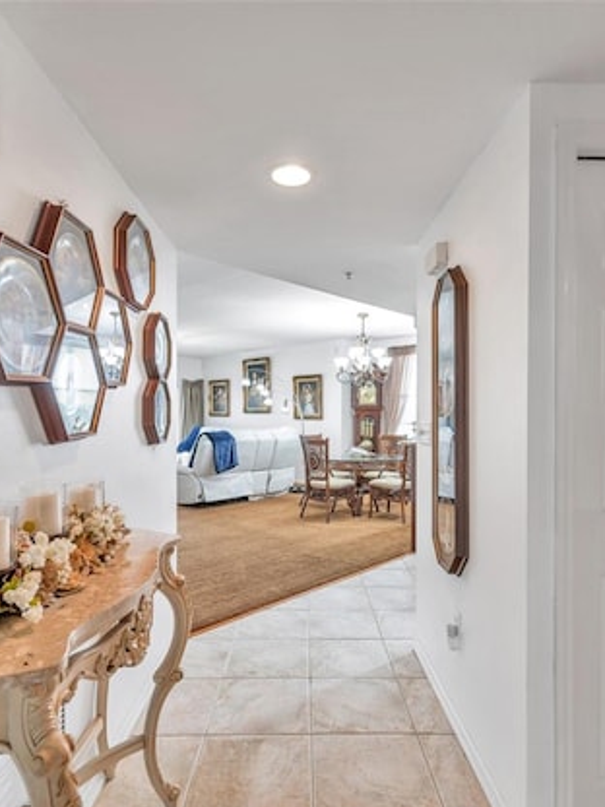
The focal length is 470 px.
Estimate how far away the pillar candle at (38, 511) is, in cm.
116.0
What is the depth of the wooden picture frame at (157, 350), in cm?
208.0
